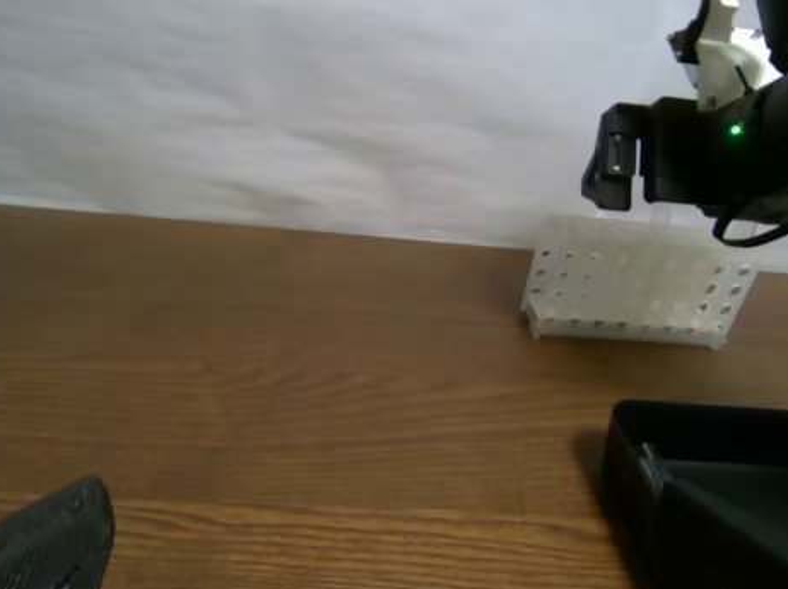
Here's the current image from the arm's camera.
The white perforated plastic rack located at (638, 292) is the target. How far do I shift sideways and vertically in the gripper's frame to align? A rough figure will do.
Right 21 cm, down 12 cm.
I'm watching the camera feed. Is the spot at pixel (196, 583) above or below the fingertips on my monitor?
Below.
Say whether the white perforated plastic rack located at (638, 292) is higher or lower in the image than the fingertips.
Higher.
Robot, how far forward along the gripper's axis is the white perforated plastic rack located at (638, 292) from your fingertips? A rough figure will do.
36 cm.
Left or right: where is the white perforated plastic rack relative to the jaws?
Right.
